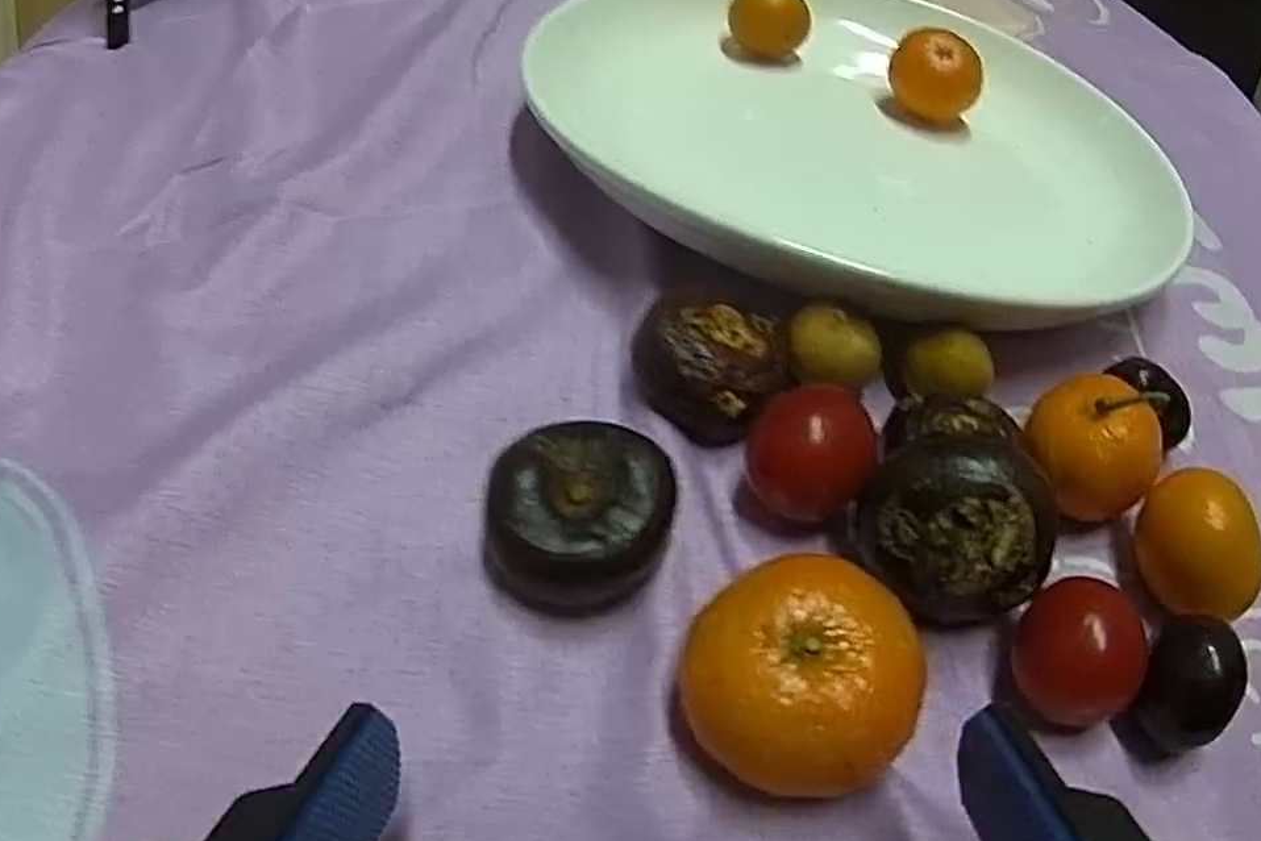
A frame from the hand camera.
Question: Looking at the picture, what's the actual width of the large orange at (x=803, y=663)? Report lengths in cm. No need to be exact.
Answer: Around 4 centimetres, I'd say.

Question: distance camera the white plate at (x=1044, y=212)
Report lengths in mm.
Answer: Approximately 276 millimetres.

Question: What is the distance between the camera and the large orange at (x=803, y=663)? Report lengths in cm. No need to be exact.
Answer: Close to 13 centimetres.

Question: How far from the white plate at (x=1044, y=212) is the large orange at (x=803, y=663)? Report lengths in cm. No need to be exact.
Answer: That's roughly 23 centimetres.

